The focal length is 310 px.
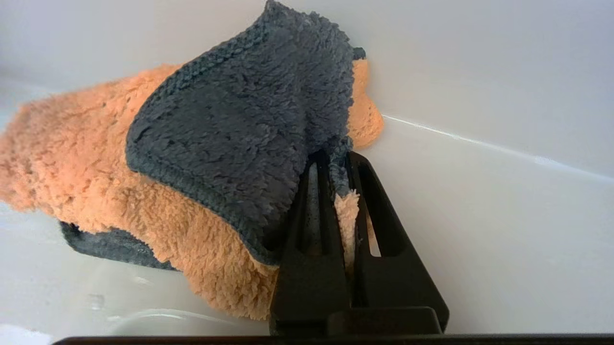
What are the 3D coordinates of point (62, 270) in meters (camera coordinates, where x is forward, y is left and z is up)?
(0.144, 0.114, -0.044)

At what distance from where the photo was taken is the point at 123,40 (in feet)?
0.571

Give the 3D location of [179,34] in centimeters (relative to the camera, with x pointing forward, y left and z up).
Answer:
(16.7, 6.9, 7.7)

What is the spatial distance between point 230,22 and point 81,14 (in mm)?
82

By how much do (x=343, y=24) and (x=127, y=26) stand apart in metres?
0.116

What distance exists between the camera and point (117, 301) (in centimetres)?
13.9

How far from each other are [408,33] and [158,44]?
0.134 metres

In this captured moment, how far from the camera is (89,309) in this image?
13.7 centimetres

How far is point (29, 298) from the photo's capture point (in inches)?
5.36

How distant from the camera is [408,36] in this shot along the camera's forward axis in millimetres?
146

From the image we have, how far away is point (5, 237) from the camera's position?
0.147 meters

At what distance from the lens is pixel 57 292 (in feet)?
0.456

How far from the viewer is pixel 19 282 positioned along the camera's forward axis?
138 millimetres

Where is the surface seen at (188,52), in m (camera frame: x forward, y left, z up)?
(0.174, 0.067, 0.070)

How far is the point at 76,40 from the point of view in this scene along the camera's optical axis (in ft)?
0.580
